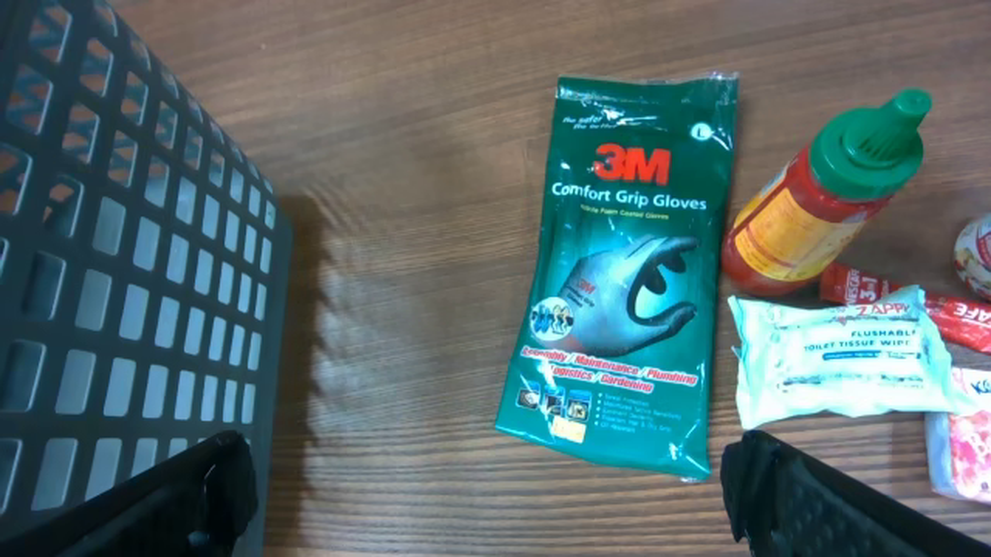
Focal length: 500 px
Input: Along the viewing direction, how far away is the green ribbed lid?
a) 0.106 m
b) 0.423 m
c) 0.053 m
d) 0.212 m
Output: d
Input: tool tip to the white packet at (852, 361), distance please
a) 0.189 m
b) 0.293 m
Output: b
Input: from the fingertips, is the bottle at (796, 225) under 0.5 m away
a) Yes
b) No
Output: a
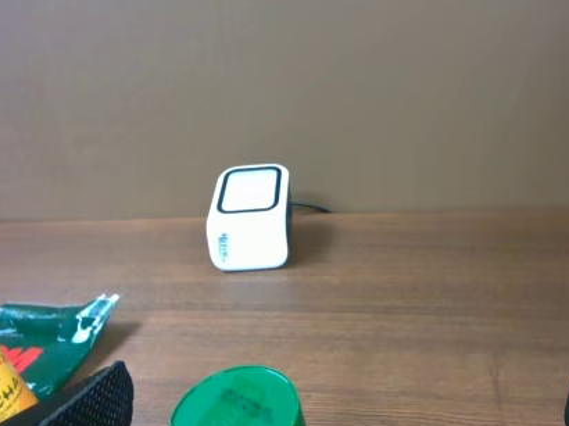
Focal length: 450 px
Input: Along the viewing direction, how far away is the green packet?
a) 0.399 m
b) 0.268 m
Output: a
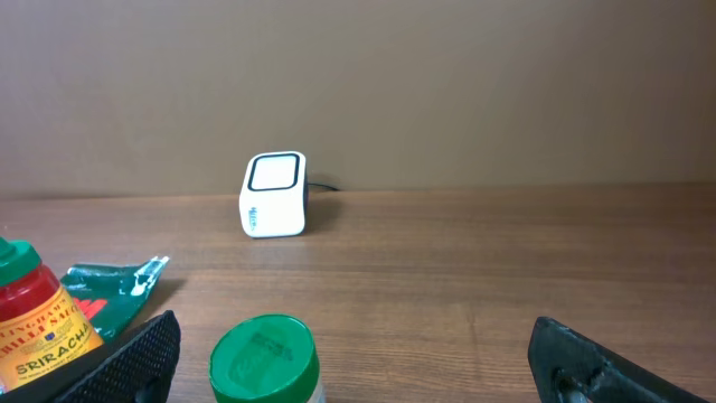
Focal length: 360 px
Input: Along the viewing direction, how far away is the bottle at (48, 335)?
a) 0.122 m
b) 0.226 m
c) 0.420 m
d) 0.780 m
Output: b
